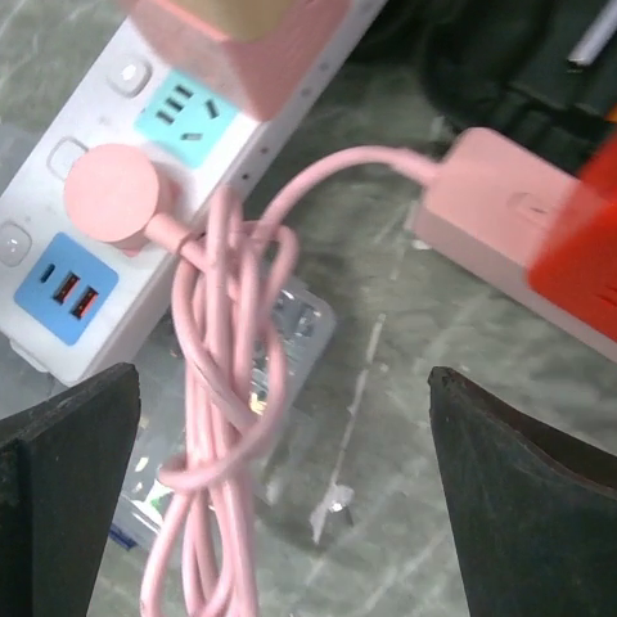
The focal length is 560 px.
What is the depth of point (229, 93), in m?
0.199
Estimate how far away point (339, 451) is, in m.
0.269
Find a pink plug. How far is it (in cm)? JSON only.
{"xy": [121, 196], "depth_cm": 20.1}
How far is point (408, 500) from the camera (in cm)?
25.9
